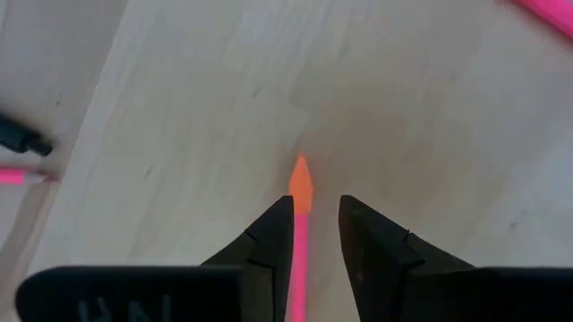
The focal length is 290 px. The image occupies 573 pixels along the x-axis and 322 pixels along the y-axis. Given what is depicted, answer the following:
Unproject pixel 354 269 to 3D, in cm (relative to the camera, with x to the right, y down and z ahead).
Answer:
(2.0, 3.2, 8.8)

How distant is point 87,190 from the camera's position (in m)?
0.15

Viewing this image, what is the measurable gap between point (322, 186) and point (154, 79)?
3.63 inches

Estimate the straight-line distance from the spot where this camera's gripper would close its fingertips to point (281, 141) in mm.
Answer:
41

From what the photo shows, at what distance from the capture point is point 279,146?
0.14 m

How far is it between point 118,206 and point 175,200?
30 mm

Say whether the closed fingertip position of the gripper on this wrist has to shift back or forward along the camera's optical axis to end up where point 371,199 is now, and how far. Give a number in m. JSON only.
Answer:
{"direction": "forward", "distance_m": 0.028}

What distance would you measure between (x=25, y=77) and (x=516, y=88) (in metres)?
0.22

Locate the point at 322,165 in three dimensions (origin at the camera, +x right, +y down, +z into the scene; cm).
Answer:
(1.6, 0.1, 13.6)

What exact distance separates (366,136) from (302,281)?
8.0 centimetres

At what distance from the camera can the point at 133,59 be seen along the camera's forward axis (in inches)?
5.14

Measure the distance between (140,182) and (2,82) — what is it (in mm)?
79

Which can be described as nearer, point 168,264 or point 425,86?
point 425,86

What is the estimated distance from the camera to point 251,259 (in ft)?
0.20

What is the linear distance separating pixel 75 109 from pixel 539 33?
20.8cm

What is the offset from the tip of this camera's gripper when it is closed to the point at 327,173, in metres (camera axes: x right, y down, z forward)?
(0.008, -0.015, 0.027)

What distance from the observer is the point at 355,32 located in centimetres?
12.3

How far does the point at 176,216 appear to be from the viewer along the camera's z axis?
0.15 m

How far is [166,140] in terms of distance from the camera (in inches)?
5.42

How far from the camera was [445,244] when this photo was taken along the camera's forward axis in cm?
14.0

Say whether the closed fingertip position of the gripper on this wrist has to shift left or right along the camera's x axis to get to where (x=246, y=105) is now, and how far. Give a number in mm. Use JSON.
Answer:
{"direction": "left", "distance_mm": 29}

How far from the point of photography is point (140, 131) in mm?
138

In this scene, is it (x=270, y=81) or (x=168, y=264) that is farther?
(x=168, y=264)

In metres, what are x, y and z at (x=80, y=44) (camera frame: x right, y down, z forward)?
(-0.095, -0.055, 0.131)
